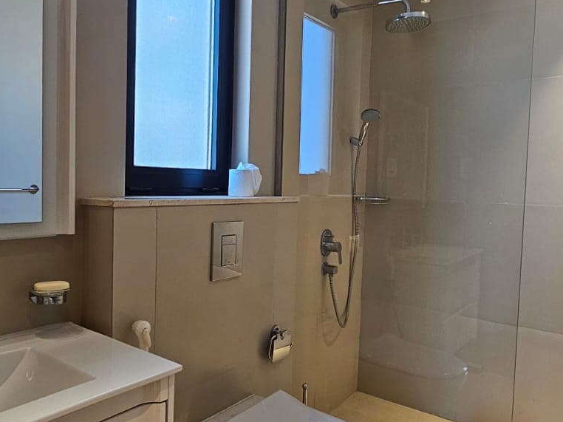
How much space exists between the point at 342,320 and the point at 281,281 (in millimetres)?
639

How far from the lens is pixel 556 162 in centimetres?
224

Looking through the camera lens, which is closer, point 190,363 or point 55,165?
point 55,165

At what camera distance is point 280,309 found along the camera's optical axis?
1902 mm

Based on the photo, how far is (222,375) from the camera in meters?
1.62

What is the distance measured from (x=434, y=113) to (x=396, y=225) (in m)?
0.54

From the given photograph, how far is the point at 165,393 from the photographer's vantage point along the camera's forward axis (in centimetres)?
105

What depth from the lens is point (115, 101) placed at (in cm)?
139

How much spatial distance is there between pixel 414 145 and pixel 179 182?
1.10m

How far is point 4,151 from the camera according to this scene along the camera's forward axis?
3.75 ft

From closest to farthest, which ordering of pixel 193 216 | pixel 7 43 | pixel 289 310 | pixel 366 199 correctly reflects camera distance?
pixel 7 43 → pixel 193 216 → pixel 289 310 → pixel 366 199

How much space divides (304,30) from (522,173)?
1.17 meters

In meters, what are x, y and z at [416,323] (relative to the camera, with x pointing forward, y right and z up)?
(2.27, 0.63, -0.53)

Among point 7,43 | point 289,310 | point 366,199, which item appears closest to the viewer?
point 7,43

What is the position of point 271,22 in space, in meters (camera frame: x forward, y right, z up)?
(2.03, -0.05, 0.83)

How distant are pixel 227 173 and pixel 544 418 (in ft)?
6.20

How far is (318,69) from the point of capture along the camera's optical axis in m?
2.23

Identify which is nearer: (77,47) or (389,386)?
(77,47)

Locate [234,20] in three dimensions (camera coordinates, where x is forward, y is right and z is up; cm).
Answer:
(194, -21, 81)

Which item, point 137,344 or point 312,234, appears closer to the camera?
point 137,344

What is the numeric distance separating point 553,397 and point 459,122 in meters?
1.36

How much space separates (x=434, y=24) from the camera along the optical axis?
2.11 m

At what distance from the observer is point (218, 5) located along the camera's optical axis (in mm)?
1894
